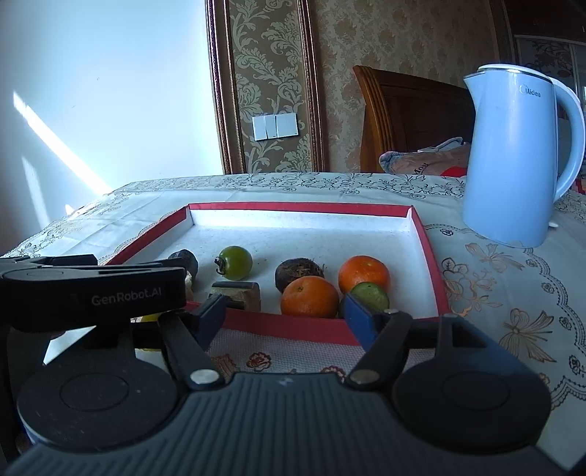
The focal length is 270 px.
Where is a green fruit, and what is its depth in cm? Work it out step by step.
Pixel: (234, 261)
Edge pixels: (219, 254), (250, 271)
Apparent span = √((250 − 219)² + (271 − 254)²) = 35 px
Physical span ≈ 3.4 cm
Distance from the camera = focal length × physical span / apparent span = 270 × 3.4 / 35 = 26.2 cm
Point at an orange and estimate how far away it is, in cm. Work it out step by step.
Pixel: (310, 296)
Edge pixels: (282, 294), (338, 298)
Apparent span = √((338 − 282)² + (298 − 294)²) = 56 px
Physical span ≈ 4.1 cm
Distance from the camera = focal length × physical span / apparent span = 270 × 4.1 / 56 = 19.8 cm
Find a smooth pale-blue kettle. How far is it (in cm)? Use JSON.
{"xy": [513, 185], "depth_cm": 24.6}
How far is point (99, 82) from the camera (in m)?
0.693
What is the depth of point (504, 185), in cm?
25.4
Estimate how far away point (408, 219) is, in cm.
30.7
